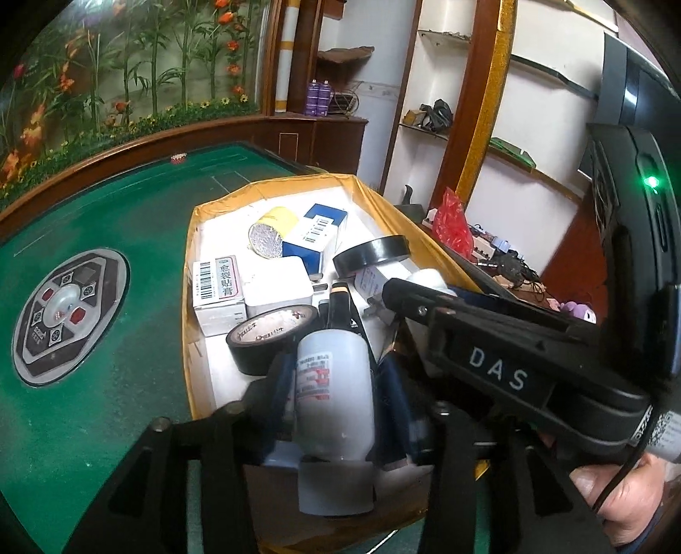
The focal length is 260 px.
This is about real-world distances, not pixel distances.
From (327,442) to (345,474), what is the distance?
1.4 centimetres

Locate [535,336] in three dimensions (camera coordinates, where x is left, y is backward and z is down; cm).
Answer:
(-5.7, -5.9, 1.4)

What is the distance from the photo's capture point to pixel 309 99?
1.16m

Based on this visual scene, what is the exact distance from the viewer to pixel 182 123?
0.89 meters

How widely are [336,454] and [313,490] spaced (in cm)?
1.7

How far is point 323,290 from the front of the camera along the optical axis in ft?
0.68

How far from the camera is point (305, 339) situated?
0.11m

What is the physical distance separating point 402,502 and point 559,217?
4.086 ft

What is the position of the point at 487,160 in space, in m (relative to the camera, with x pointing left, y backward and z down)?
(-0.678, -0.950, -0.578)

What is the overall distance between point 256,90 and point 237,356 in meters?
1.46

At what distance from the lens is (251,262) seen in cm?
22.8

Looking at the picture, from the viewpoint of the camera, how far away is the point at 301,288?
18.4 centimetres

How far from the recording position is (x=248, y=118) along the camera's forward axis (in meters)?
1.06

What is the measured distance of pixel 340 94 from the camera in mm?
1241

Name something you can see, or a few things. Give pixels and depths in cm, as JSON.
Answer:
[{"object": "white bottle", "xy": [333, 400], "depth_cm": 9.0}]

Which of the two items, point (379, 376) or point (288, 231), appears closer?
point (379, 376)

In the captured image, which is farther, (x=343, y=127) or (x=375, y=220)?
(x=343, y=127)

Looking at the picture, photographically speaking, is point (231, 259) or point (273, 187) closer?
point (231, 259)
